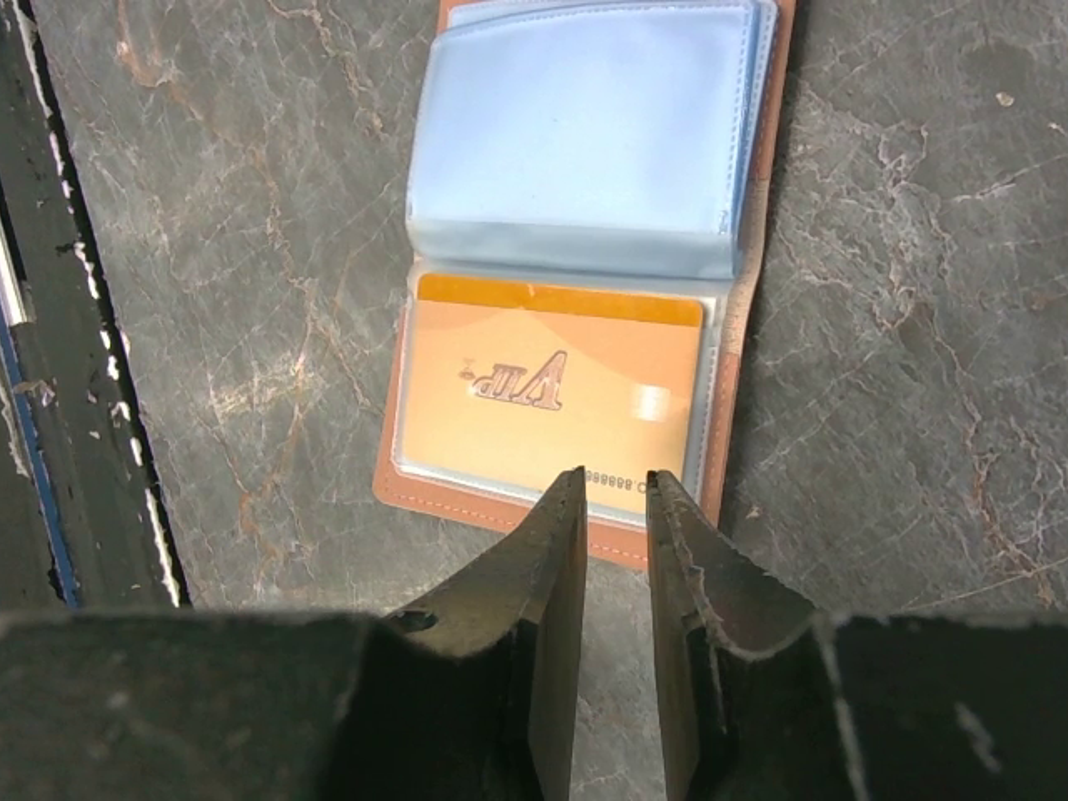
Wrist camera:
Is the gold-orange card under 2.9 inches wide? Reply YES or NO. YES
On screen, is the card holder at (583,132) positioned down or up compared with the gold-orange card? up
